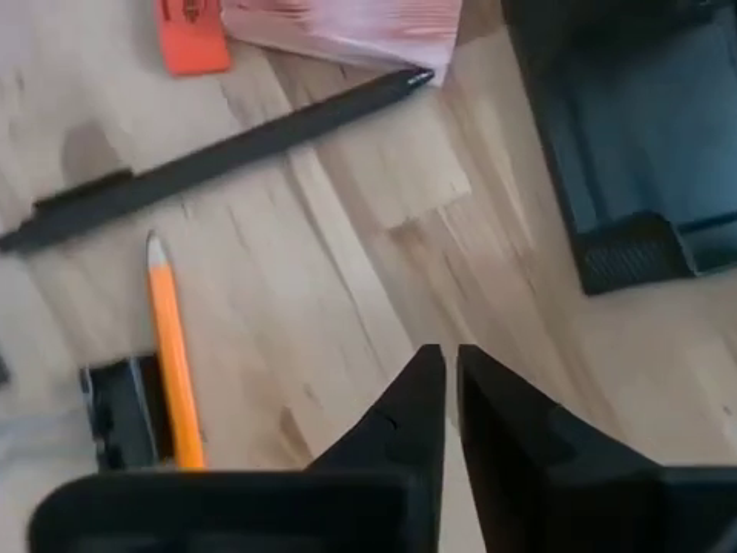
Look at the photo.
[request] What's the camera depth reading for the orange pencil at (x=172, y=361) in inches?
[reply] About 6.0 inches.
[request] how far away is the black pen at (x=215, y=154) from the camera in this shot
Use inches.
[reply] About 6.2 inches.
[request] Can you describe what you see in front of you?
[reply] I see a wooden tabletop with a black pen, an orange pencil, a black binder clip, a reddish-orange block like an eraser, a pinkish striped item and part of a black tray, with my dark gripper fingers at the bottom.
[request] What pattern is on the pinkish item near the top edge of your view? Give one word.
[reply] Stripes
[request] Is the separation between the black organizer at (x=676, y=139) and the camera under 10 inches?
[reply] Yes.
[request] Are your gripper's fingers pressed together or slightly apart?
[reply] Slightly apart
